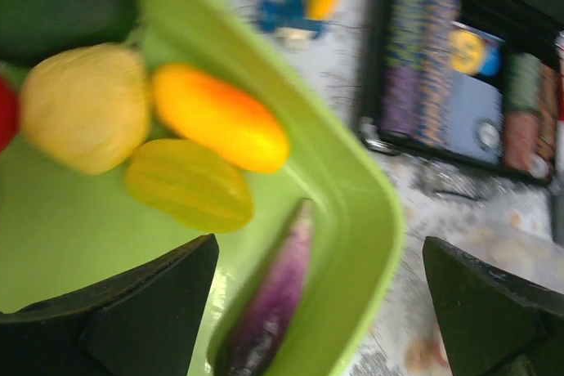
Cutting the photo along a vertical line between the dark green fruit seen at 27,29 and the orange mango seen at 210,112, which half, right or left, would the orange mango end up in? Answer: right
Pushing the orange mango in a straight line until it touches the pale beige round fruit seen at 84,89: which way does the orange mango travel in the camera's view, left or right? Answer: left
